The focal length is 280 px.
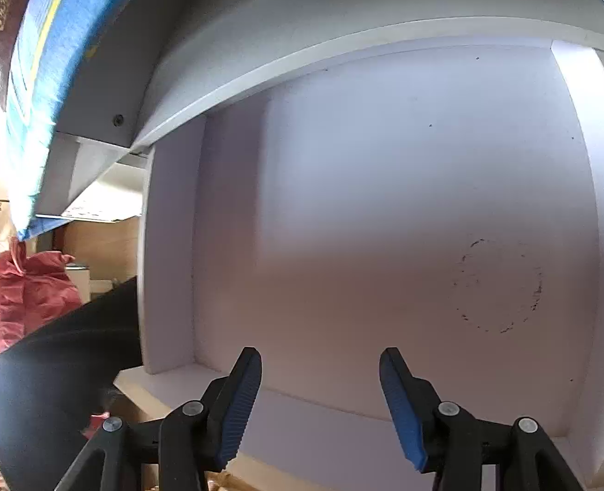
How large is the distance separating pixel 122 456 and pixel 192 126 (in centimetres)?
38.6

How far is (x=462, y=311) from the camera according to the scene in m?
0.187

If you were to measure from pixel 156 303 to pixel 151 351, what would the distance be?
6.0 cm

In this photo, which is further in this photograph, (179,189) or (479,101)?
(179,189)

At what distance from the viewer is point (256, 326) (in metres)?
0.291

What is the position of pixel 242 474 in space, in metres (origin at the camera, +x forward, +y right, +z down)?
(0.149, -0.045, 0.157)

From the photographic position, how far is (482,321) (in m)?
0.177

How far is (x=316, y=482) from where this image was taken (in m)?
0.135

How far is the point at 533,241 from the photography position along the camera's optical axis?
0.532 ft

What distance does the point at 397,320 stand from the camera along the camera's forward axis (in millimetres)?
214

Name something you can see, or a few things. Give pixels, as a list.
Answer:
- dark brown panel (1,16)

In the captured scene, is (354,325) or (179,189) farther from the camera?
(179,189)

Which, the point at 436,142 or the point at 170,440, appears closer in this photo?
the point at 170,440

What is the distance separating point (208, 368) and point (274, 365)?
0.367 feet

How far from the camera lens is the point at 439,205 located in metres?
0.206

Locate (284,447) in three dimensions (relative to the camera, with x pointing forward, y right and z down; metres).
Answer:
(0.174, -0.015, 0.149)

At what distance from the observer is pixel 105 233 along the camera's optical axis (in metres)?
1.025

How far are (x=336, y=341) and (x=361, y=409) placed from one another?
0.067 m
